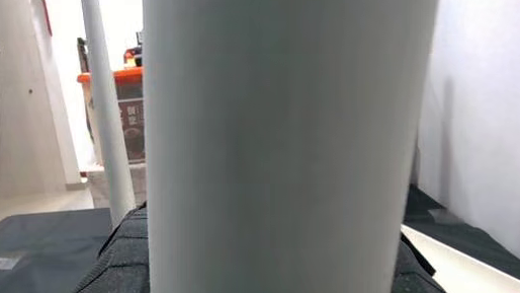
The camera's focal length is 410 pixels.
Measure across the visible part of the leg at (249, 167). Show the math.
Actual size ≈ 3.9 cm
Edge pixels: (149, 167), (410, 167)
Size in pixels = 410 - 149 = 261 px
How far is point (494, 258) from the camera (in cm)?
48.6
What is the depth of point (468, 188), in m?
0.608
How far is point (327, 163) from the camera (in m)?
0.054
